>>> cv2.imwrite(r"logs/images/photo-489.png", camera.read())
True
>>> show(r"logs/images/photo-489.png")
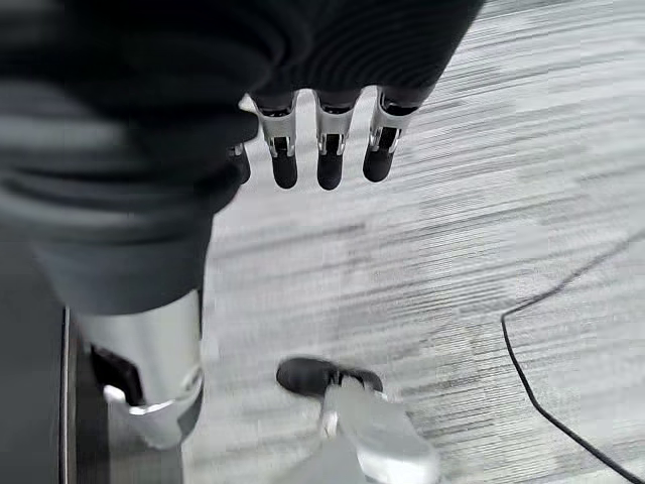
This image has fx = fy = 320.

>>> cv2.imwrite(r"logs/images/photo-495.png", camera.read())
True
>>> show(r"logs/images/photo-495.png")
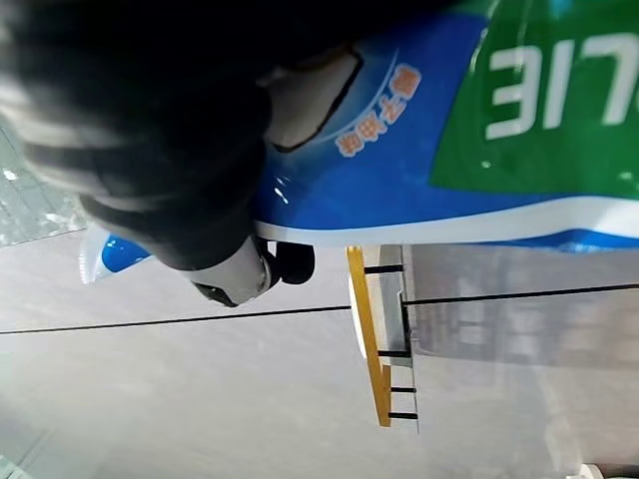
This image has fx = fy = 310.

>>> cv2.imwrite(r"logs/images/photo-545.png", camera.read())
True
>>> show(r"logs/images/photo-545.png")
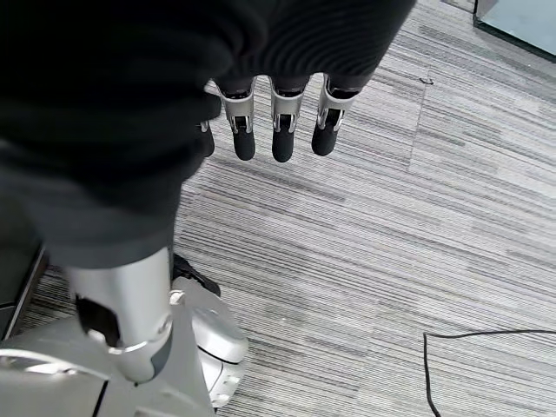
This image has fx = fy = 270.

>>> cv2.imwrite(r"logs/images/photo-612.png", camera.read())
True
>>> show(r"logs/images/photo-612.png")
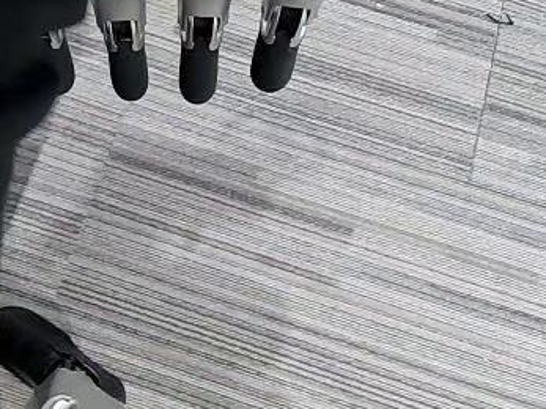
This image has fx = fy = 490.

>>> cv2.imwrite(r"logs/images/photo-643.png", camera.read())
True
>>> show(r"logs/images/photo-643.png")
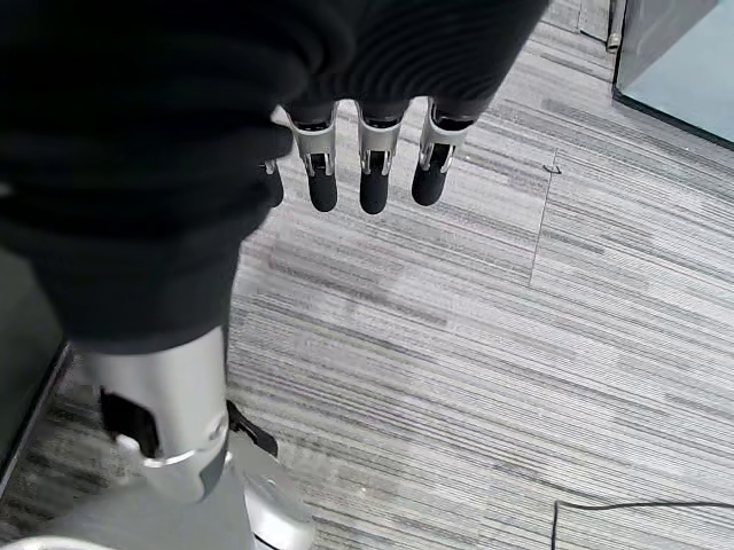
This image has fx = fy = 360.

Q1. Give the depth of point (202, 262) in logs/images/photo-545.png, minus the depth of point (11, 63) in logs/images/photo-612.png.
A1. 49.0 cm

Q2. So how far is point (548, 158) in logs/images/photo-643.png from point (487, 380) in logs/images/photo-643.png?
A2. 43.3 cm

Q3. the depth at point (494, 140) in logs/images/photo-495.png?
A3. 7.7 cm

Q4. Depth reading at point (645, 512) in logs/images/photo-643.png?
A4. 56.4 cm

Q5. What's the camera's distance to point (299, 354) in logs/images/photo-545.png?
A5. 54.5 cm

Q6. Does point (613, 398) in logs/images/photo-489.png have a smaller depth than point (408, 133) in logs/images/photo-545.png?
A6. yep

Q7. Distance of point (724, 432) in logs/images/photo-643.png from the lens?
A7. 60.3 cm

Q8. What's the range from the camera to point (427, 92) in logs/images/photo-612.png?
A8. 69.7 cm

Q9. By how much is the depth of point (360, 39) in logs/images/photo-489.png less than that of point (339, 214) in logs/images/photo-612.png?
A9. 55.8 cm

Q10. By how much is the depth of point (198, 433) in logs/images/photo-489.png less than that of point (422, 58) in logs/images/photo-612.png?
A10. 13.7 cm

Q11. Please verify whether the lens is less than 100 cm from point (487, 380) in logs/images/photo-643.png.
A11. yep

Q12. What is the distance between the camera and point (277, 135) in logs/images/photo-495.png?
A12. 8.1 cm

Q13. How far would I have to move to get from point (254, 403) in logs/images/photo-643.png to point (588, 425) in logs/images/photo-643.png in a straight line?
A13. 53.2 cm

